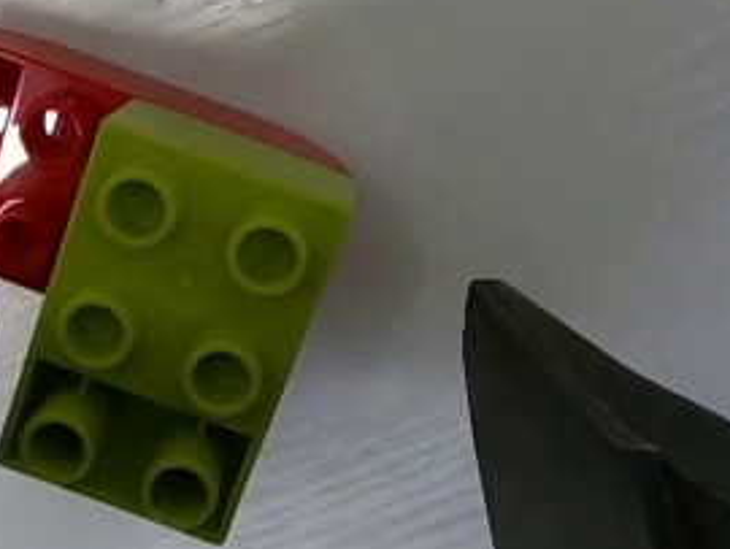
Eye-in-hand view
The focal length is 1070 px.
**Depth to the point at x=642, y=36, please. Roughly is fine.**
16 cm

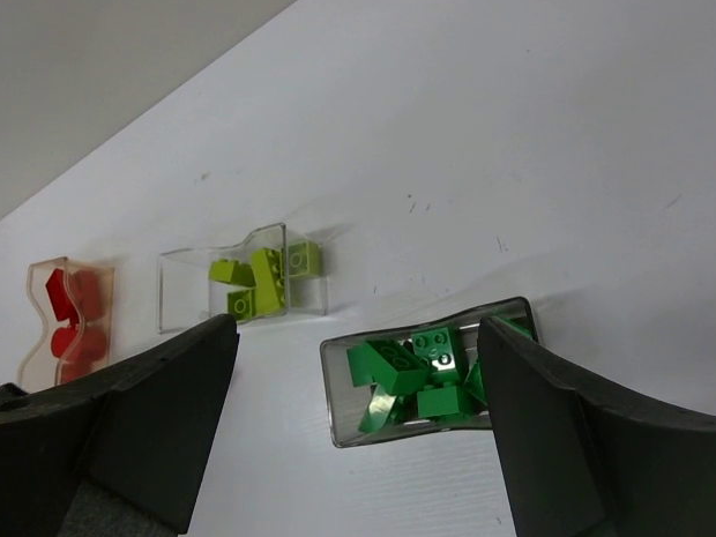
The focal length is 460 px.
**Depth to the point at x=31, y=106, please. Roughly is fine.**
56 cm

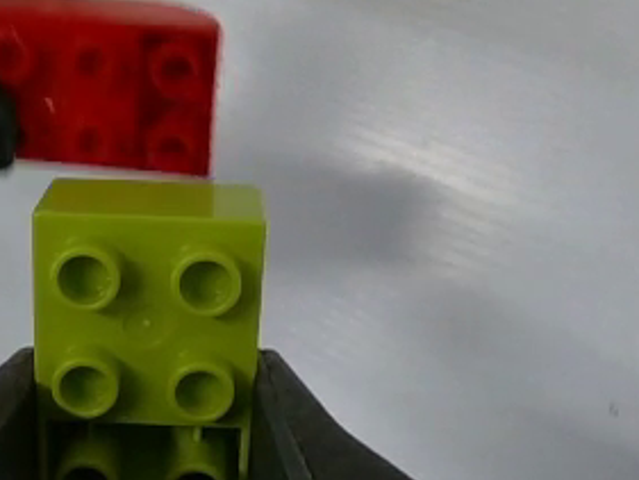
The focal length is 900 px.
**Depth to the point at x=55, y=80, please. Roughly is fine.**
17 cm

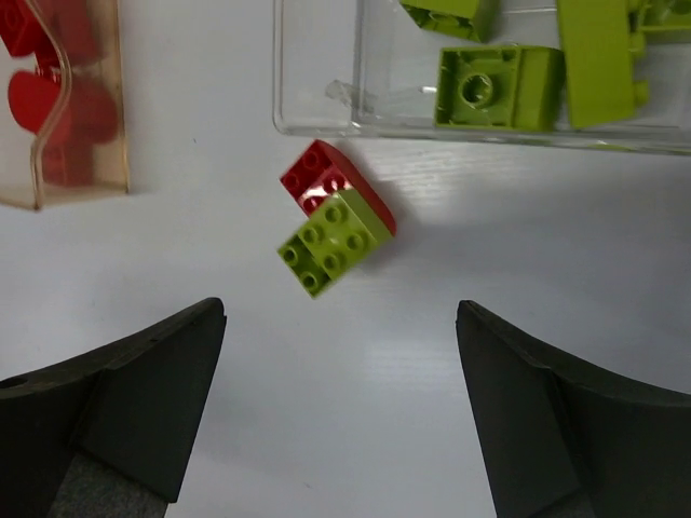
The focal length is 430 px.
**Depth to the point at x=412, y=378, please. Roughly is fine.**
24 cm

